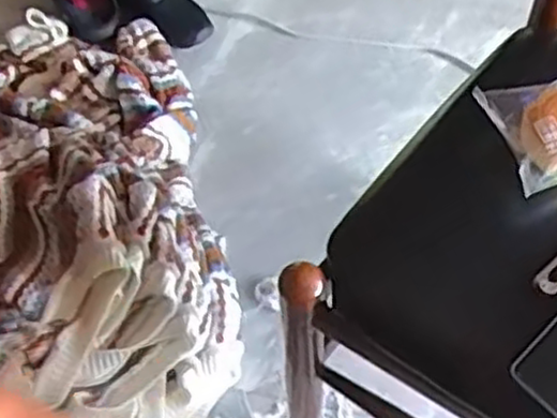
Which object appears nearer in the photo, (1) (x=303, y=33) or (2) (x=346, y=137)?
(2) (x=346, y=137)

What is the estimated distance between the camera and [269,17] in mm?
1298

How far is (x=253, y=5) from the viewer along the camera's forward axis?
4.278 ft

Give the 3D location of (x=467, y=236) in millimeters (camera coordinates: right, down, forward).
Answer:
(153, 22, 626)

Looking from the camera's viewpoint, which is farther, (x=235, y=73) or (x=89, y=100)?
(x=235, y=73)

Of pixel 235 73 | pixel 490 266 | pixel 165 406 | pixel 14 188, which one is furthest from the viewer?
pixel 235 73

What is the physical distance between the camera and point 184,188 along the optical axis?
1074 millimetres

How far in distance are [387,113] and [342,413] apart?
45.1 centimetres

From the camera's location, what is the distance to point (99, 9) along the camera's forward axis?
4.144 feet

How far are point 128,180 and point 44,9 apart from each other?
41.5 centimetres

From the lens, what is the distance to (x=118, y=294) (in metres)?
0.877

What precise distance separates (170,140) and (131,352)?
0.329 meters

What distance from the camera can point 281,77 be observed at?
1.235m

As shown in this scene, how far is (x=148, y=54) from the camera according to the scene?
1.196 meters

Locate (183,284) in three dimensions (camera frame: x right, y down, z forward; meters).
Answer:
(-0.107, 0.086, 0.895)

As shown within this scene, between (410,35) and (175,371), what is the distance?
69.5 cm

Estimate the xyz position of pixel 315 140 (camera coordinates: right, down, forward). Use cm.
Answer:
(5.4, -9.8, 113.8)

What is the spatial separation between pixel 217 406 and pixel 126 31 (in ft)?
1.932

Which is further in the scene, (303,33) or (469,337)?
(303,33)

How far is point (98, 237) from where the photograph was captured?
88.8 cm

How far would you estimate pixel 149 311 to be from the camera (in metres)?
0.879

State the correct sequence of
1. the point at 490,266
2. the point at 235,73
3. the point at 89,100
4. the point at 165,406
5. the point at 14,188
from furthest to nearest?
the point at 235,73 > the point at 89,100 > the point at 14,188 > the point at 165,406 > the point at 490,266

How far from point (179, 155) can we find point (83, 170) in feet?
0.602
